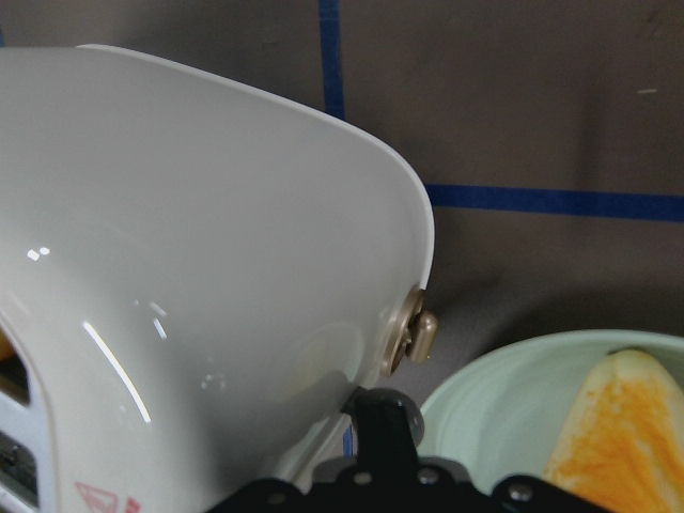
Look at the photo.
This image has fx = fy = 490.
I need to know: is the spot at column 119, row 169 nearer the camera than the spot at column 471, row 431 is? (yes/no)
Yes
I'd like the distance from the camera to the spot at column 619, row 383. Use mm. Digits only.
189
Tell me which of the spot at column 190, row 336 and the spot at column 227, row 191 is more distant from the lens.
spot at column 227, row 191
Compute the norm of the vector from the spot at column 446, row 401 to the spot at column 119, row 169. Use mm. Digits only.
179
